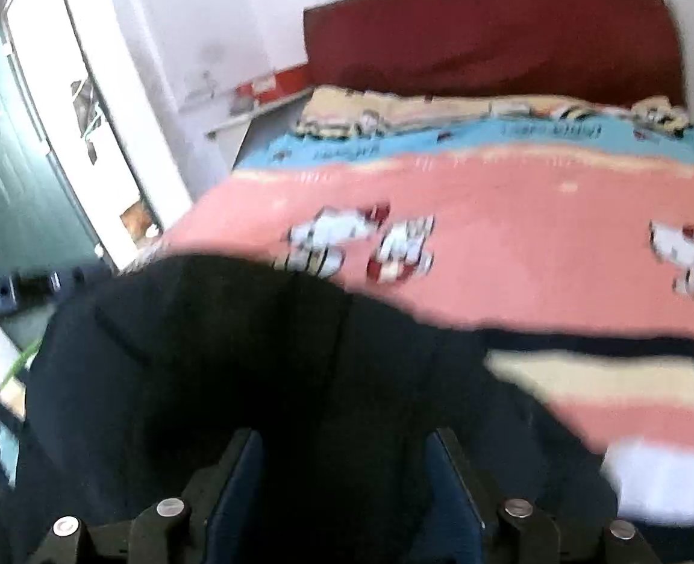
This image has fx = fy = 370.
Query: Say how far the spot at pixel <262, 178> is from the spot at pixel <653, 400>. Give it in millimeters. Format: JSON
Result: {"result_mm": 952}
Query: Say the depth of the spot at pixel <139, 113>. Give it in millimeters. Format: JSON
Result: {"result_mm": 1111}
Query: Which is nearer to the camera, would you say: the spot at pixel <262, 178> or the spot at pixel <553, 337>? Format: JSON
Result: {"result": "spot at pixel <553, 337>"}
Query: Who is nearer to the camera, the spot at pixel <461, 109> or the spot at pixel <52, 220>? Format: JSON
Result: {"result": "spot at pixel <461, 109>"}
